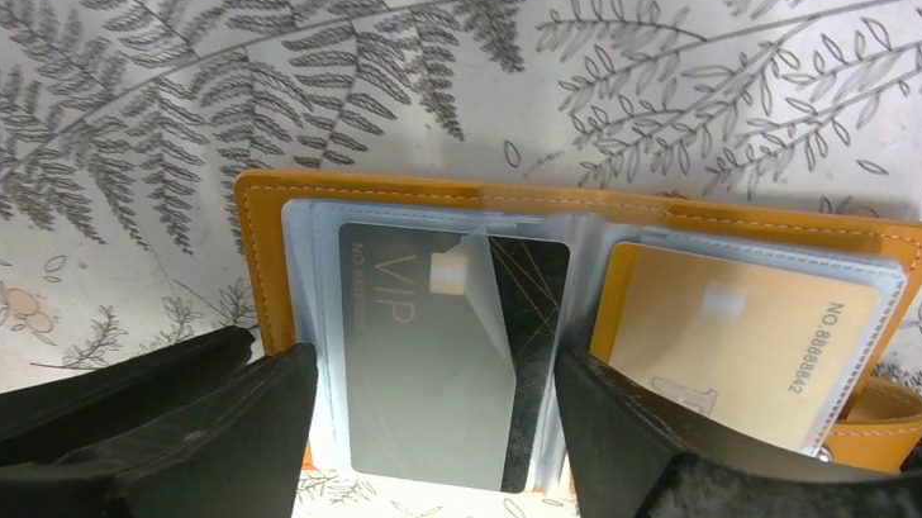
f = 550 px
If a robot mixed up left and right and fetched what it thought was the left one of the tan card at (740,332) and the black VIP credit card at (446,353) in this image, which would it bring, the tan card at (740,332) or the black VIP credit card at (446,353)?
A) the black VIP credit card
B) the tan card

B) the tan card

If the camera were pointing due north, would the tan card at (740,332) be east or west of the black VIP credit card at (446,353)?
A) east
B) west

A) east

